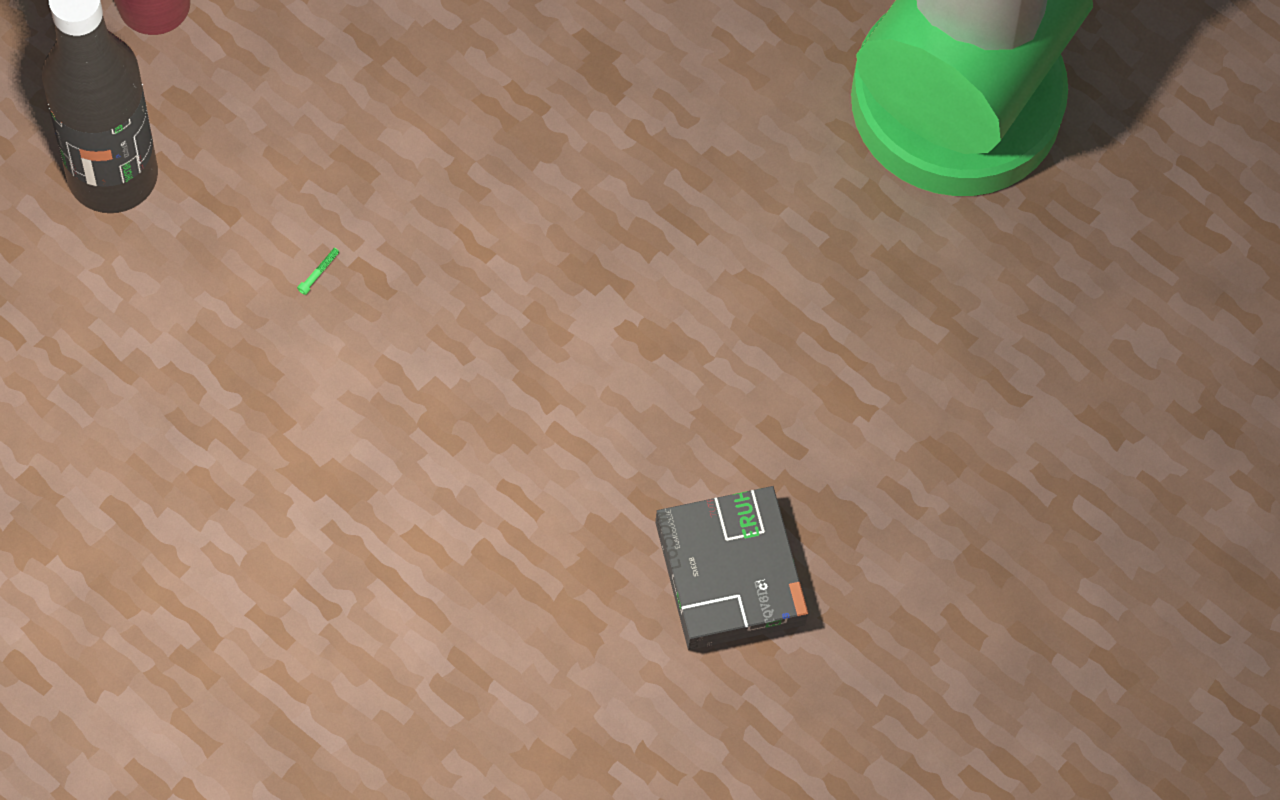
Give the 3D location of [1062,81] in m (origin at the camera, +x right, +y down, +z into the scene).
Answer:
(0.279, -0.211, 2.339)

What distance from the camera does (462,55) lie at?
2368 mm

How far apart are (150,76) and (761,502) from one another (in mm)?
506

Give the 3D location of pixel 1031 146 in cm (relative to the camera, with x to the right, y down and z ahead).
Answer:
(25.7, -16.6, 231.9)

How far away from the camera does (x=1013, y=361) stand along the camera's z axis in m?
2.30

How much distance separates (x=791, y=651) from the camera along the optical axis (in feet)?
7.26

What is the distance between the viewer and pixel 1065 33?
2.26 metres

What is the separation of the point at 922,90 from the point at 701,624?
14.55 inches

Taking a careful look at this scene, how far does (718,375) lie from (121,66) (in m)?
0.43

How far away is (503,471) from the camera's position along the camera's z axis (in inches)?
88.71

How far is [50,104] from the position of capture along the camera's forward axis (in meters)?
2.20

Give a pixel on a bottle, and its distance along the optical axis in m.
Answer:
(98, 110), 2.183 m

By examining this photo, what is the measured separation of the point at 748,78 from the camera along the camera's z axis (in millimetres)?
2370

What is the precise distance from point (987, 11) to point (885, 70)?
0.351 ft

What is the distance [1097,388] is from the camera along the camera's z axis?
2.29 m

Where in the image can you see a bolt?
[317,272]
